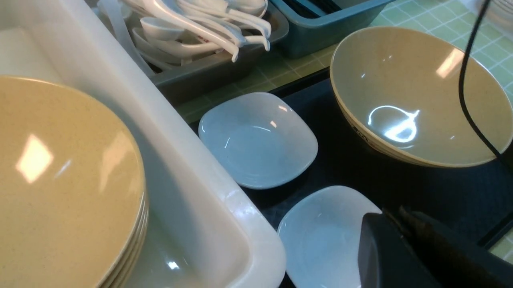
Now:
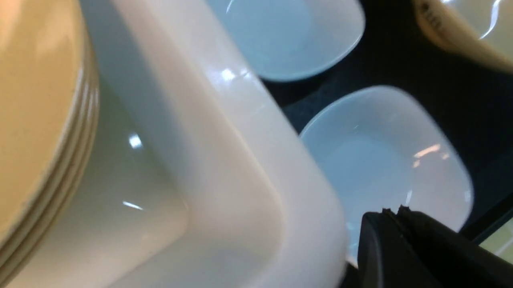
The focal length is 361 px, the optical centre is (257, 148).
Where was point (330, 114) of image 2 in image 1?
[299, 207]
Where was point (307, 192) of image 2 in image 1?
[258, 235]
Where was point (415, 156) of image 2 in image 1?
hidden
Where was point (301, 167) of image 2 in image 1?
[255, 223]
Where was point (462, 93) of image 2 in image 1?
[403, 186]
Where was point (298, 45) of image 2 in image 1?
[274, 164]
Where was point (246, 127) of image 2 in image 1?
[225, 205]
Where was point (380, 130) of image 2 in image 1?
[340, 217]
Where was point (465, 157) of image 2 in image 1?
hidden
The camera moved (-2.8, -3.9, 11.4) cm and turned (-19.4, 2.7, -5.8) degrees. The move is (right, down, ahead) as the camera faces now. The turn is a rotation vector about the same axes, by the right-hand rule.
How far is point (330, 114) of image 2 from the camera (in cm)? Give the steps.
Same point in image 1: (299, 207)
Lens distortion: small
With the camera's turn undone = (299, 207) rotated by (19.4, -2.7, 5.8) degrees = (282, 87)
Disparity in x = 282 - 330 = -48 px
Pixels from centre = 282 - 257 = 25 px
Depth = (focal length * move right - pixels from centre * move ahead) / disparity = (361 * (-2.8) - 25 * 11.4) / (-48) = (-1010.8 - 285) / (-48) = -1295.8 / (-48) = 27.0 cm
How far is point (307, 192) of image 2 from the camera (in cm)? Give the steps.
Same point in image 1: (258, 235)
Lens distortion: small
With the camera's turn undone = (258, 235) rotated by (19.4, -2.7, 5.8) degrees = (239, 110)
Disparity in y = 110 - 192 = -82 px
Pixels from centre = 110 - 148 = -38 px
Depth = (focal length * move down - pixels from centre * move ahead) / disparity = (361 * (-3.9) - (-38) * 11.4) / (-82) = (-1407.9 - (-433.2)) / (-82) = -974.7 / (-82) = 11.9 cm
